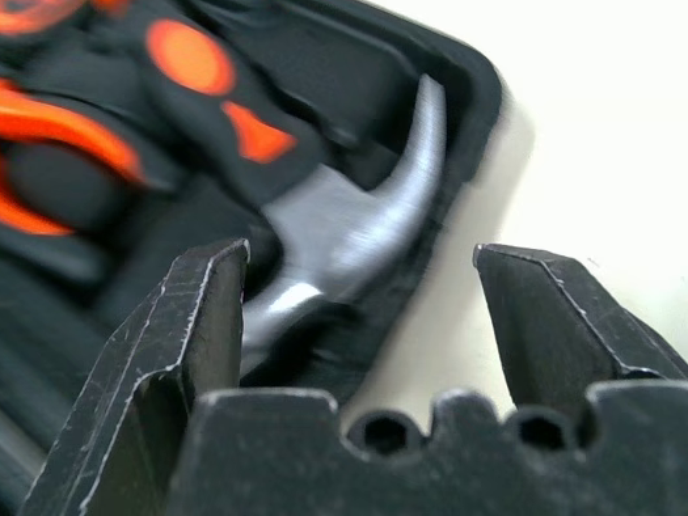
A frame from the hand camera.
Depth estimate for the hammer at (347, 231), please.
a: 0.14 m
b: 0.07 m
a
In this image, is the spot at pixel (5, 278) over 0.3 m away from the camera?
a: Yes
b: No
b
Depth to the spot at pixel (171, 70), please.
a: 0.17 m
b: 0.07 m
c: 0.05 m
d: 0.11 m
a
